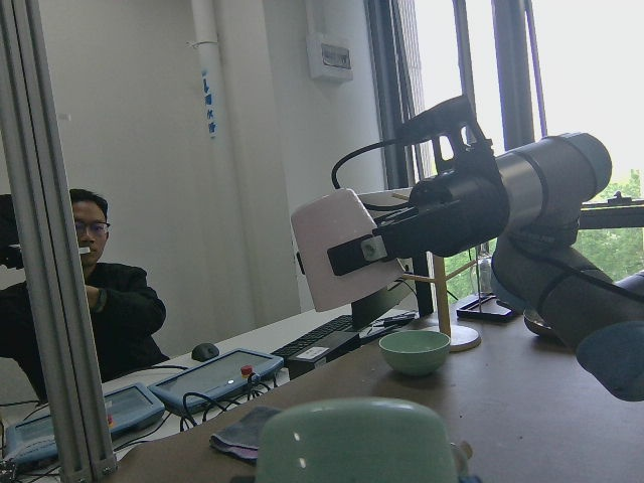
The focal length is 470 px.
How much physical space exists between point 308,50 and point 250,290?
147.3cm

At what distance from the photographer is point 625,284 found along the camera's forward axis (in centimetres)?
40.7

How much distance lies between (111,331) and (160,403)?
0.500 metres

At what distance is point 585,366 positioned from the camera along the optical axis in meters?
0.406

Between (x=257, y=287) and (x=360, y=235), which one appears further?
(x=257, y=287)

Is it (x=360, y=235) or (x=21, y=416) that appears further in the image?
(x=21, y=416)

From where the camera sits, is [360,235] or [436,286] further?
[436,286]

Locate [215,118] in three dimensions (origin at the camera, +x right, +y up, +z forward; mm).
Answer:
(-616, 728, 2704)

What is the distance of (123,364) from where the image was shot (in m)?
1.504

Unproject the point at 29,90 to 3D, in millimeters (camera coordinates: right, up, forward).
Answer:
(-371, 195, 590)

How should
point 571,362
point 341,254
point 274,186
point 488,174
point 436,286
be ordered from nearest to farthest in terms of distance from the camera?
point 341,254 < point 488,174 < point 571,362 < point 436,286 < point 274,186

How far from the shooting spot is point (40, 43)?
598 millimetres

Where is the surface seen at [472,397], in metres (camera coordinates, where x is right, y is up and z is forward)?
(0.242, -0.248, 0.754)

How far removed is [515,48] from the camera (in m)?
2.664

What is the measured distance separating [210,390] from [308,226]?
0.876 metres

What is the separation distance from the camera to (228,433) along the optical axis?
2.346 ft

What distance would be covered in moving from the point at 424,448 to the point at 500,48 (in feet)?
9.951

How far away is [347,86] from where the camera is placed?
3.021 meters

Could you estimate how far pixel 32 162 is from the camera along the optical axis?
0.592 meters

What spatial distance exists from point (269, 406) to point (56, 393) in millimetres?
339

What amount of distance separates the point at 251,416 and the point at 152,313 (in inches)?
34.54

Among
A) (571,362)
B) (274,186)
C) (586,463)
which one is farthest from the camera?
(274,186)

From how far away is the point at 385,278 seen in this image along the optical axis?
1.112 feet
